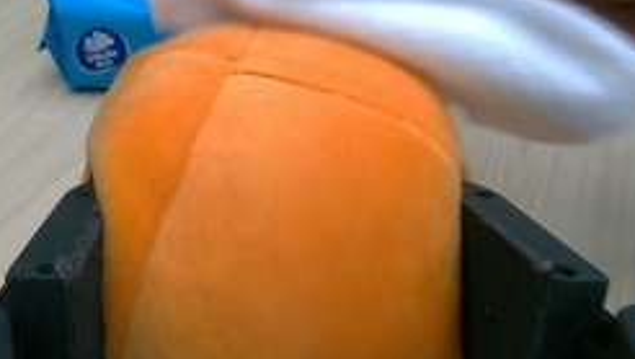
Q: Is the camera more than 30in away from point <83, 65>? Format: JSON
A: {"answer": false}
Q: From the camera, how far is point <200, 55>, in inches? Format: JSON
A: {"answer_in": 3.3}
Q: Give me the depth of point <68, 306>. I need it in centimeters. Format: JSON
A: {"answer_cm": 6.4}
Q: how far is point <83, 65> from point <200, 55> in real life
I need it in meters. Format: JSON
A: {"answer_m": 0.276}
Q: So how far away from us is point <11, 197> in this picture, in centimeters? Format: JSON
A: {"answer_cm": 26.8}
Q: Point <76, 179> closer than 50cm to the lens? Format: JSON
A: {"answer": true}
